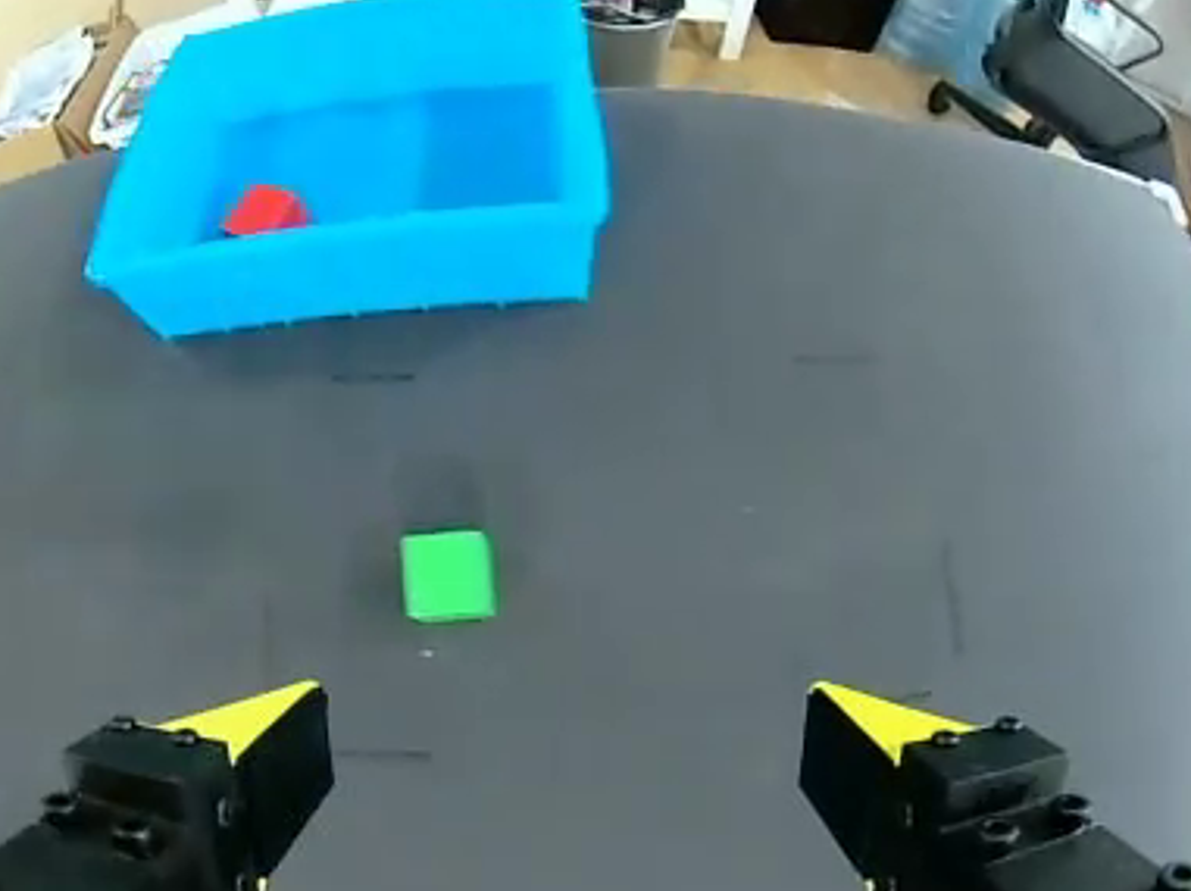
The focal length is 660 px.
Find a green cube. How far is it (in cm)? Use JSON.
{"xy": [448, 564], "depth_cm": 22.9}
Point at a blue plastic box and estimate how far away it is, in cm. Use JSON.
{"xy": [432, 123], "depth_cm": 32.4}
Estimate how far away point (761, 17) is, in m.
1.379
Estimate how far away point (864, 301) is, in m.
0.308
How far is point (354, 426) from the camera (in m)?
0.272
